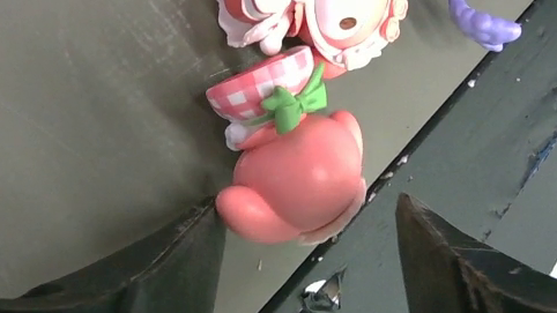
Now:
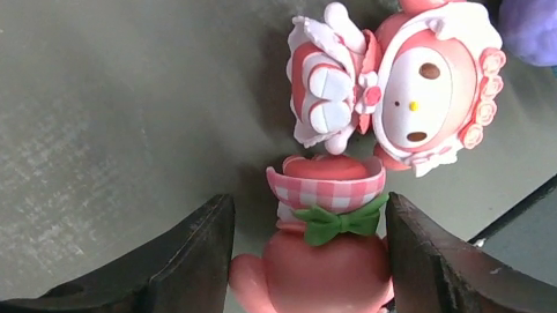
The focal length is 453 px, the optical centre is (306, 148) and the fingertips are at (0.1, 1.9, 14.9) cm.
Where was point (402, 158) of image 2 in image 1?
[334, 56]
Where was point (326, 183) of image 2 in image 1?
[275, 64]
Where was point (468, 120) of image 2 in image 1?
[387, 15]
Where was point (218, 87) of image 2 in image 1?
[146, 7]
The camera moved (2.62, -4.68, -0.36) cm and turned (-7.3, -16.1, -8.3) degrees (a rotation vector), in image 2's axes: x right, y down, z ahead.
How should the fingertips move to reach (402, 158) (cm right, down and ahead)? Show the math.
In image 1: (334, 56)
Lens distortion: small
With the camera's turn undone = (334, 56) rotated by (7.3, 16.1, 8.3) degrees = (490, 1)
Shift in y = 1 − 158 = -157 px
Pixels from centre = 1 − 148 = -147 px
Depth = (focal length × move down − pixels from centre × move ahead) ÷ shift = (453 × (-4.68) − (-147) × (-0.36)) ÷ (-157) = (-2120.04 − 52.92) ÷ (-157) = -2172.96 ÷ (-157) = 13.8 cm
Right of the camera = (x − centre x) × depth ÷ focal length = (402 − 306) × 13.8 ÷ 453 = 2.9 cm
Down from the camera = (y − centre y) × depth ÷ focal length = (158 − 148) × 13.8 ÷ 453 = 0.3 cm
From the fingertips = (right, down, depth) − fingertips = (2.9, 0.3, 13.8) − (0.1, 1.9, 14.9) = (2.8, -1.6, -1.1) cm
Is that point where the fingertips would close? no
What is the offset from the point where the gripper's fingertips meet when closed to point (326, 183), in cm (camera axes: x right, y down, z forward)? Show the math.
In image 1: (275, 64)
Lens distortion: small
With the camera's turn undone = (275, 64) rotated by (7.3, 16.1, 8.3) degrees = (422, 5)
Shift in y = 5 − 183 = -178 px
Pixels from centre = 5 − 148 = -143 px
Depth = (focal length × move down − pixels from centre × move ahead) ÷ shift = (453 × (-4.68) − (-143) × (-0.36)) ÷ (-178) = (-2120.04 − 51.48) ÷ (-178) = -2171.52 ÷ (-178) = 12.2 cm
Right of the camera = (x − centre x) × depth ÷ focal length = (326 − 306) × 12.2 ÷ 453 = 0.5 cm
Down from the camera = (y − centre y) × depth ÷ focal length = (183 − 148) × 12.2 ÷ 453 = 0.9 cm
From the fingertips = (right, down, depth) − fingertips = (0.5, 0.9, 12.2) − (0.1, 1.9, 14.9) = (0.4, -1.0, -2.7) cm
Is that point where the fingertips would close? no
